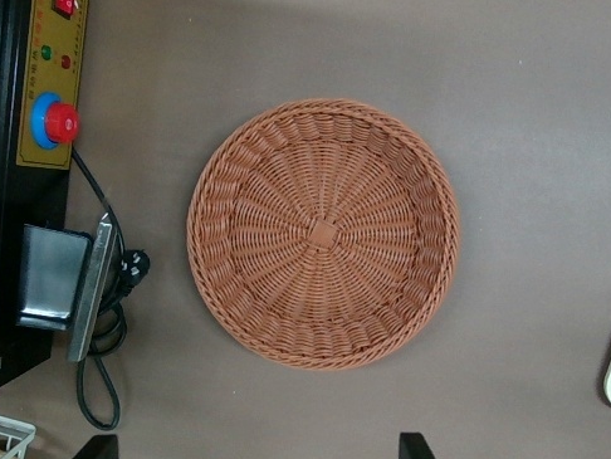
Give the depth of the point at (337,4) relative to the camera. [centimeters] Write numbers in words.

Fifty-five centimetres

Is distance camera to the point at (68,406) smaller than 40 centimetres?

No

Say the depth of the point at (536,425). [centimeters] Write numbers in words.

Fifty-eight centimetres

